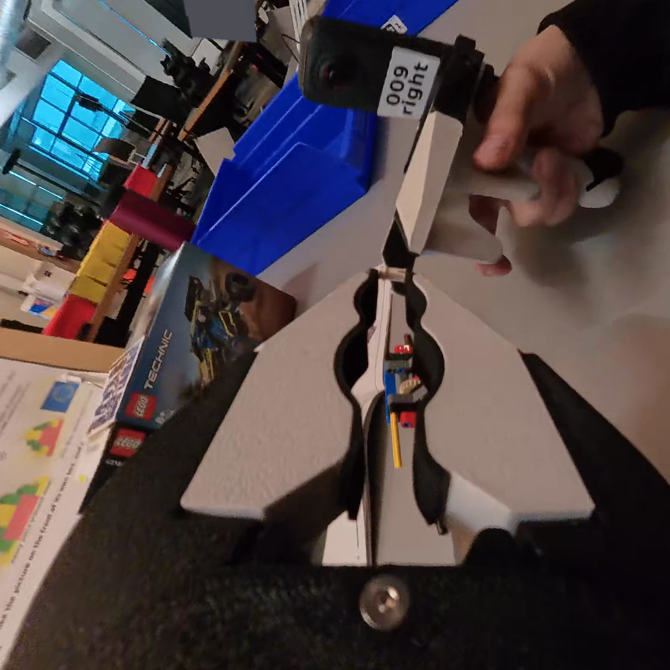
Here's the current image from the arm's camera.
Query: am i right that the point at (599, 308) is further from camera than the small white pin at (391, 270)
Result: yep
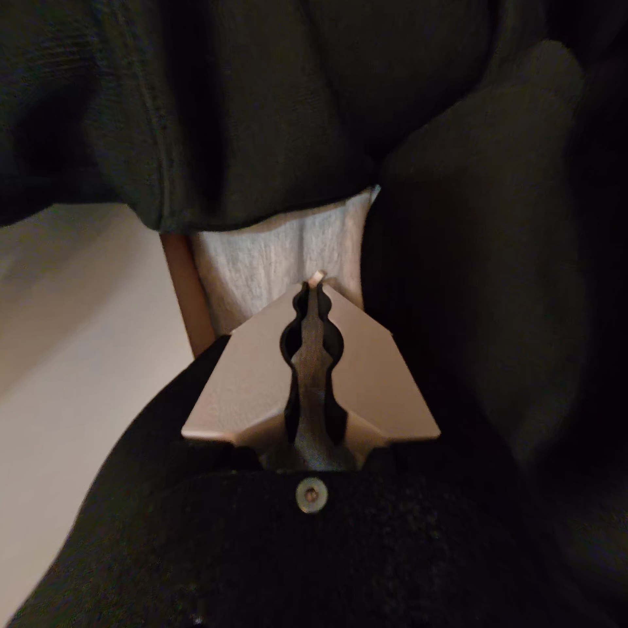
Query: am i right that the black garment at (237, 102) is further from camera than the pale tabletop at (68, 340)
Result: nope
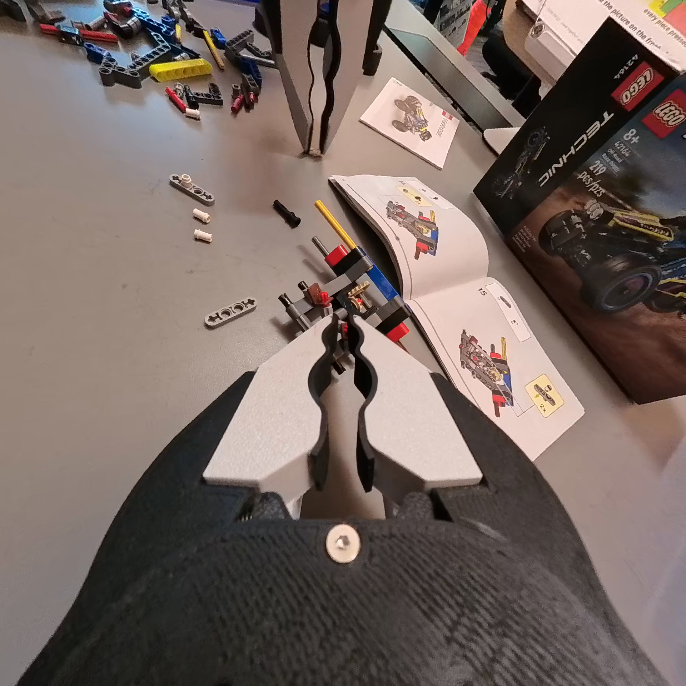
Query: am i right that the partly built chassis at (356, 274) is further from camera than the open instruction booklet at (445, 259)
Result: nope
